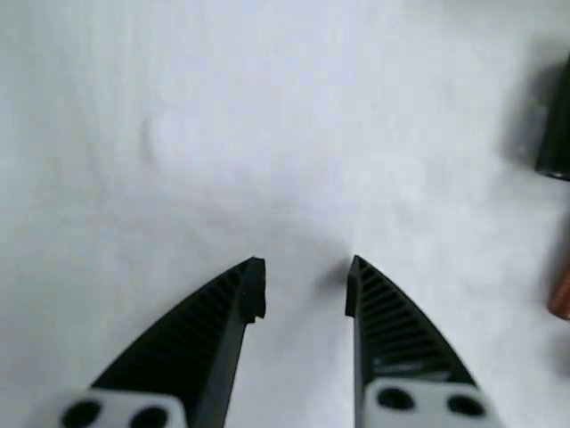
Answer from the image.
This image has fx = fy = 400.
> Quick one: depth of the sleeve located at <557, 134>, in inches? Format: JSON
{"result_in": 5.0}
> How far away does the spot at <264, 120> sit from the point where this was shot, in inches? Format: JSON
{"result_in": 5.9}
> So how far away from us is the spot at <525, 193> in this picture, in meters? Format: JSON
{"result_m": 0.140}
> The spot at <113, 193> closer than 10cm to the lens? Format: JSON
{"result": false}
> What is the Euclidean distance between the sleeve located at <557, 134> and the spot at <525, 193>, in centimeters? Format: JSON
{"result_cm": 2.2}
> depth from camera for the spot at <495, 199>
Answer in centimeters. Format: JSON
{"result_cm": 14.1}
